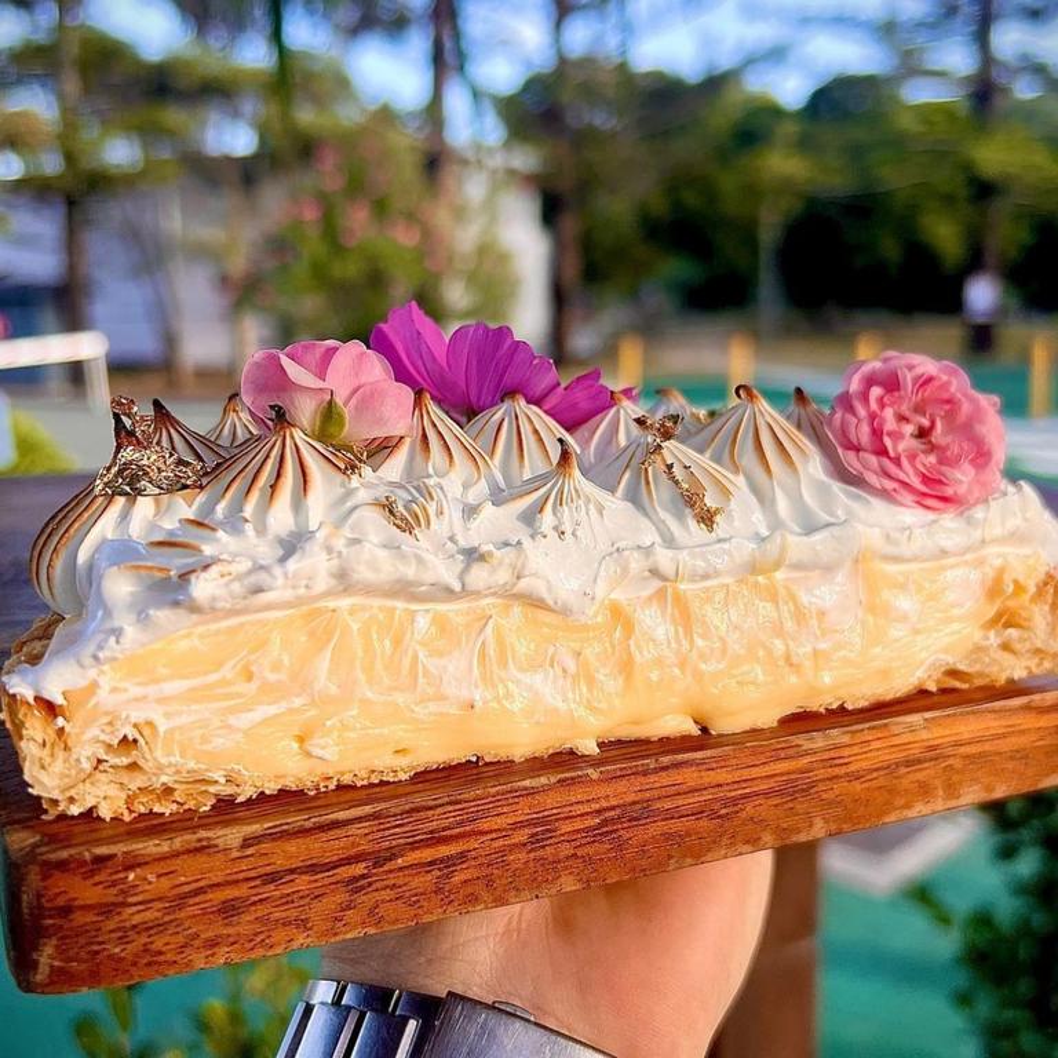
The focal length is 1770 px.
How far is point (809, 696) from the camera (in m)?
0.349
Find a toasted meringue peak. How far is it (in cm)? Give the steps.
Location: (280, 481)
Edge pixels: (197, 498), (364, 466)
Size in the image = √((364 − 197)² + (498 − 466)²) = 170 px
Real size ≈ 3.0 cm
Distance from the camera = focal length × real size / size in the image = 1770 × 3.0 / 170 = 31.2 cm
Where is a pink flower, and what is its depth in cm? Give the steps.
Location: (481, 368)
Edge pixels: (371, 335), (608, 407)
Size in the image = √((608 − 371)² + (407 − 335)²) = 248 px
Real size ≈ 5.3 cm
Distance from the camera = focal length × real size / size in the image = 1770 × 5.3 / 248 = 37.8 cm
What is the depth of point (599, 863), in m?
0.312
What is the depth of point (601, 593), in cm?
32.5
